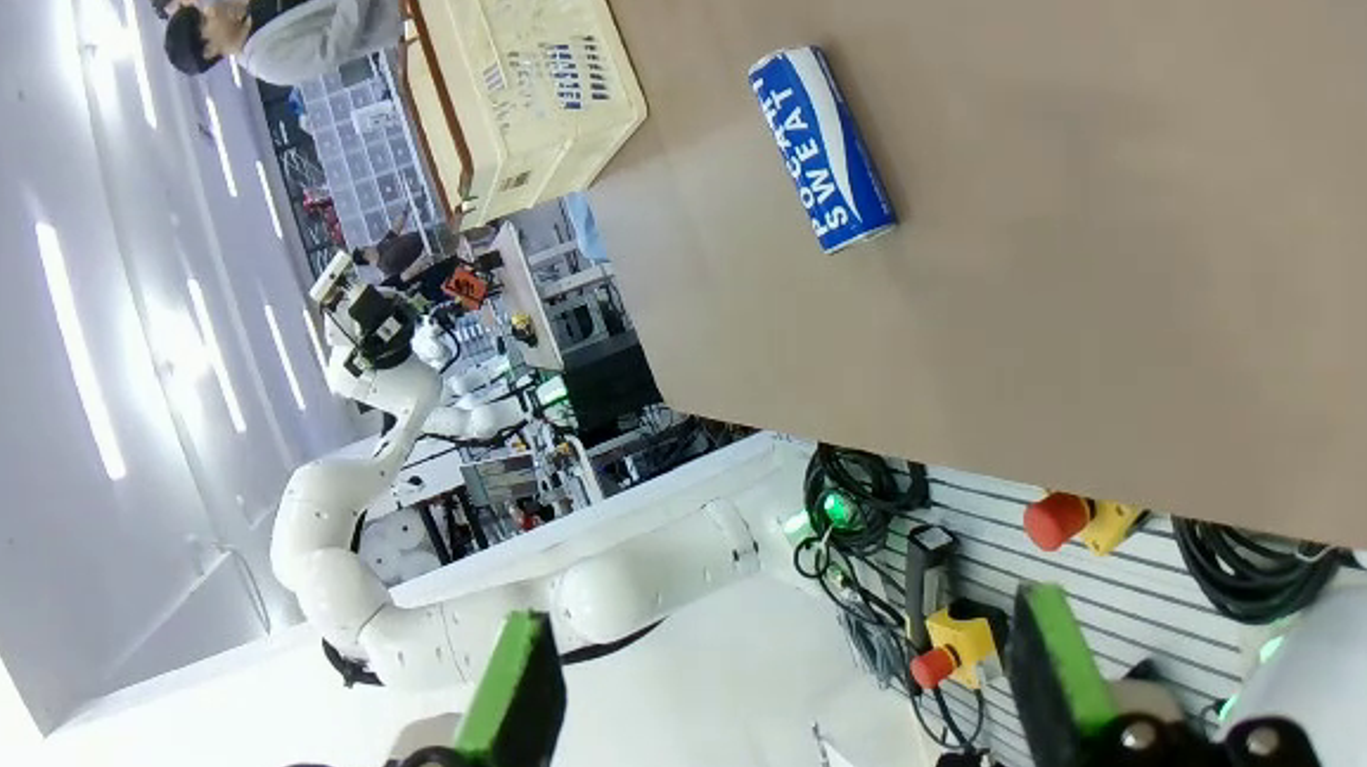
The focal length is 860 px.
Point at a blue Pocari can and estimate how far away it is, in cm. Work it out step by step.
Position in the image: (849, 209)
Endpoints: (781, 52), (861, 239)
Apparent span = √((861 − 781)² + (239 − 52)²) = 203 px
Actual span ≈ 12.7 cm
Distance from the camera = focal length × actual span / apparent span = 860 × 12.7 / 203 = 53.8 cm
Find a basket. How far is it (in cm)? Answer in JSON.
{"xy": [522, 93], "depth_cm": 79.4}
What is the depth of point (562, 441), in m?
2.92
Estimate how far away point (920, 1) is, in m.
0.42
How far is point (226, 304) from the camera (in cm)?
362.5
